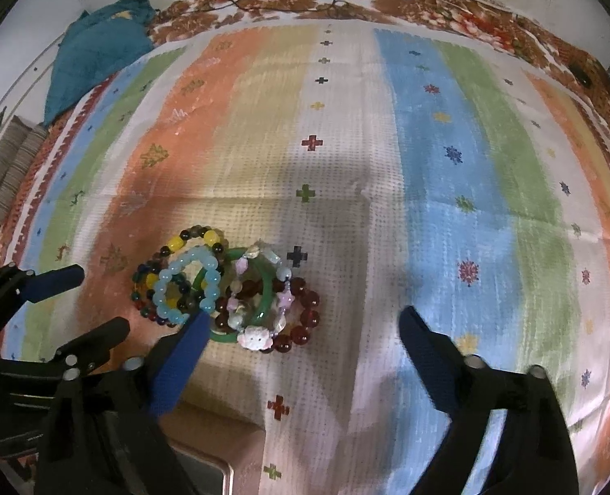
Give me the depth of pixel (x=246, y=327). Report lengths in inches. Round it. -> Maybe 6 inches.
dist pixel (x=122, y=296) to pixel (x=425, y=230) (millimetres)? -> Roughly 276 millimetres in a straight line.
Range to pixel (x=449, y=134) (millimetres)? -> Roughly 219 millimetres from the viewpoint.
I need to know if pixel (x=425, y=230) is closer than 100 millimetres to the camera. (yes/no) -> No
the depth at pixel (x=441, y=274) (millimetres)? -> 173 millimetres or so.
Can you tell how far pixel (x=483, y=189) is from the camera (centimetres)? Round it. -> It's roughly 19 centimetres from the lens.
